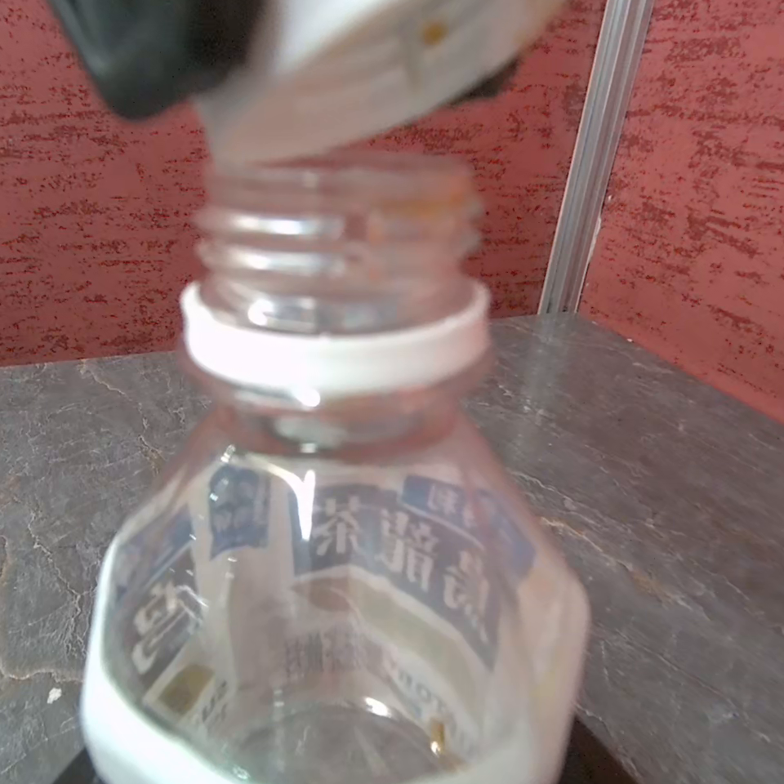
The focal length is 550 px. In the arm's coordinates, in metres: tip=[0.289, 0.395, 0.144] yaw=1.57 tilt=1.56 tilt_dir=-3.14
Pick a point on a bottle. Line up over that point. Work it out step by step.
Bottle: at (300, 772)
Spot straight below the gripper: (340, 734)
Offset right in the image ≈ -0.006 m
Offset up in the image ≈ -0.022 m
Image right, in the arm's axes = (cos(yaw), sin(yaw)) = (cos(1.57), sin(1.57)) = (0.001, 1.000)
Image up, in the arm's axes = (-sin(yaw), cos(yaw)) = (-1.000, 0.001)
Move = offset right × image right + offset up × image up = -0.006 × (0.001, 1.000) + (-0.022) × (-1.000, 0.001) = (0.022, -0.006) m
New position = tip + move = (0.289, 0.395) + (0.022, -0.006) = (0.311, 0.389) m
Distance to move = √(0.022² + (-0.006)²) = 0.023 m
Already lined up (within 0.02 m)? 0.023 ≥ 0.02, so no
